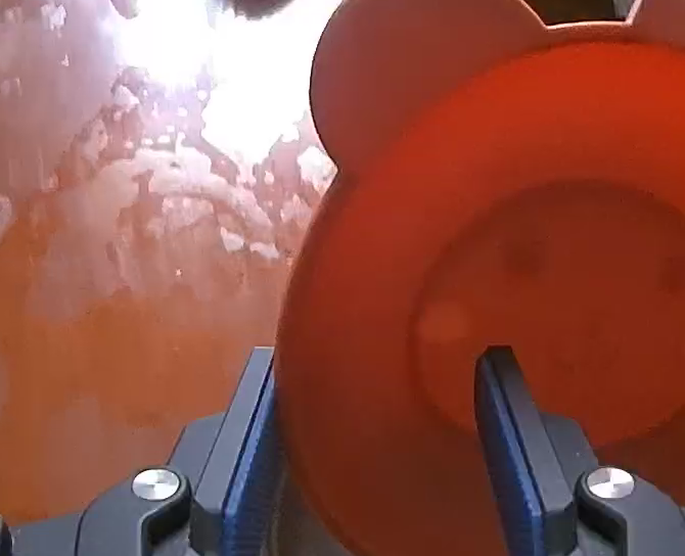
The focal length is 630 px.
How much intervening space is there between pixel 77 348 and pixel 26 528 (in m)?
0.14

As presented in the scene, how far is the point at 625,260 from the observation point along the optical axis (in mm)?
145

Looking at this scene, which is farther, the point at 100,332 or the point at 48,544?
the point at 100,332

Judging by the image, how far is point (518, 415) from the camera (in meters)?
0.10

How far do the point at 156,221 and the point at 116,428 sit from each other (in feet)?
0.27

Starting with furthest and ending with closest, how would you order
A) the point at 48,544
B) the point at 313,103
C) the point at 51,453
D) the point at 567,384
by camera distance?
the point at 51,453 > the point at 567,384 > the point at 313,103 > the point at 48,544

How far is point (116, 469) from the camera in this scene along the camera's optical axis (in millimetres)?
186

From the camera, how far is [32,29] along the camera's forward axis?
279 millimetres

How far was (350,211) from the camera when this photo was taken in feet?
0.36

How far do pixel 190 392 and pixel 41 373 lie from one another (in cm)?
5.3

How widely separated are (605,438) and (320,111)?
0.12 meters

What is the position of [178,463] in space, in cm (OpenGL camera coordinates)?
(-2.5, -2.8, -9.0)

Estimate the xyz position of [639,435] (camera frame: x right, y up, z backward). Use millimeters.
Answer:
(82, -46, -159)

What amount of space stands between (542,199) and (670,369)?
6.5 centimetres

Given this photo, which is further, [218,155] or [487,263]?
[218,155]

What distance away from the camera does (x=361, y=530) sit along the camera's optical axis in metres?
0.12

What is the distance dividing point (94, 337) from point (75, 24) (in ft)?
0.58

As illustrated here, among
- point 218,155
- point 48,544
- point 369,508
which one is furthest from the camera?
point 218,155

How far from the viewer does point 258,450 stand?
96mm

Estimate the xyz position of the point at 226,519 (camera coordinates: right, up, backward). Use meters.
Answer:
(-0.016, -0.033, -0.080)

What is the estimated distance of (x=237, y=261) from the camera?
232mm

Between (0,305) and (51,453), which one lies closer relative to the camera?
(51,453)

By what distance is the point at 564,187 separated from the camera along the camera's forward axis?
0.451ft
